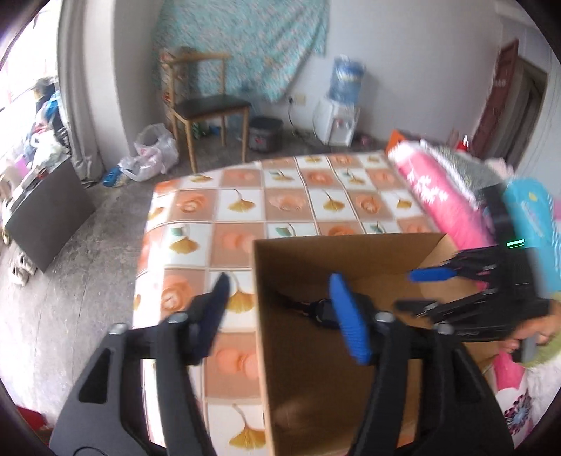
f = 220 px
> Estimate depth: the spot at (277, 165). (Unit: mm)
550 mm
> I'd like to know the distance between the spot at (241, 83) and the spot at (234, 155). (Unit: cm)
65.2 cm
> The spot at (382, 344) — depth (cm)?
6.3 cm
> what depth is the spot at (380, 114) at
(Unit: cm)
176.3 cm
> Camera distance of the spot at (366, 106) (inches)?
66.8 in
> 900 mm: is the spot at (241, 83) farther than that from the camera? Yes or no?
yes
